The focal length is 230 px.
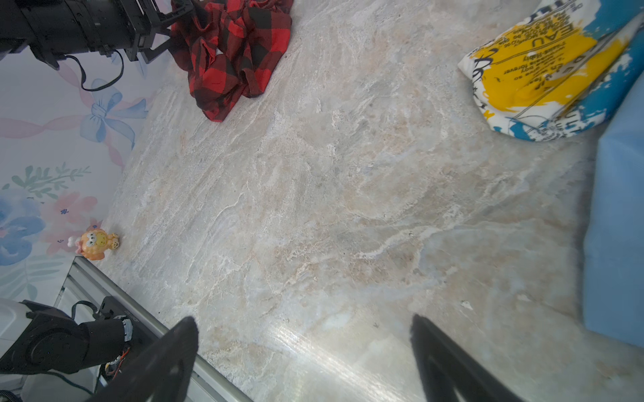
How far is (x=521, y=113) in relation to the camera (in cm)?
20.6

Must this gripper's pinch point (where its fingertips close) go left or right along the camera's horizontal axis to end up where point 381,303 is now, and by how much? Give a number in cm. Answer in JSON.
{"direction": "right", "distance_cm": 7.9}

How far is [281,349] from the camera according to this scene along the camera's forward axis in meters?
0.272

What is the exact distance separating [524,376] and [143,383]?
26.4 centimetres

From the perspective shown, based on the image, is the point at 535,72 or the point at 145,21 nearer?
the point at 535,72

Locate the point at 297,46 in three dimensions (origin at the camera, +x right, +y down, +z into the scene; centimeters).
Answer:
(-1.9, -26.3, 41.0)

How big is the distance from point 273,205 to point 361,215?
5.24 inches

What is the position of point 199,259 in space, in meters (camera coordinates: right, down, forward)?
(-0.179, 0.092, 0.374)

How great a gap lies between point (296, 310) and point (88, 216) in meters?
0.614

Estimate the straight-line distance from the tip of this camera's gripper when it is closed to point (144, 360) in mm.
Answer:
55

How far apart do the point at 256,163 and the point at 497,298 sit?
338mm

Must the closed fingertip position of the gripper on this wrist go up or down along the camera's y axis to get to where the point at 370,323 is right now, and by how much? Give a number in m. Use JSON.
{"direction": "down", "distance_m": 0.072}

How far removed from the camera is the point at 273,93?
1.326 ft

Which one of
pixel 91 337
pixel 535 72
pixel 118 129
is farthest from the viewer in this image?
pixel 118 129

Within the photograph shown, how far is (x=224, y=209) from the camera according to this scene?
0.379 metres

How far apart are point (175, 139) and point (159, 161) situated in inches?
2.41

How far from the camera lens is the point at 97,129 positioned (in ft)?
1.823

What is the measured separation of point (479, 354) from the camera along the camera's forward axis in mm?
196

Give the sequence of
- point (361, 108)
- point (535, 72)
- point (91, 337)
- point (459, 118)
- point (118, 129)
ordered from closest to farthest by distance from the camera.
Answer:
point (535, 72) < point (459, 118) < point (361, 108) < point (91, 337) < point (118, 129)

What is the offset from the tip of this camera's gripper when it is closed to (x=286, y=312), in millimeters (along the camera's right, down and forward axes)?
(-25, 80, 187)

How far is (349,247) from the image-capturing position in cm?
27.0

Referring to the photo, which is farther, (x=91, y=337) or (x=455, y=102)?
(x=91, y=337)

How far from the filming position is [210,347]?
1.040 ft

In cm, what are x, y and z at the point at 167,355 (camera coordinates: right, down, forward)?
(-4.6, 4.7, 7.4)

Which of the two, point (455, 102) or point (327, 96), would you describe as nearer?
point (455, 102)

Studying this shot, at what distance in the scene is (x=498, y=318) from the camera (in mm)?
196

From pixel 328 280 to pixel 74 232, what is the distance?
65.4 centimetres
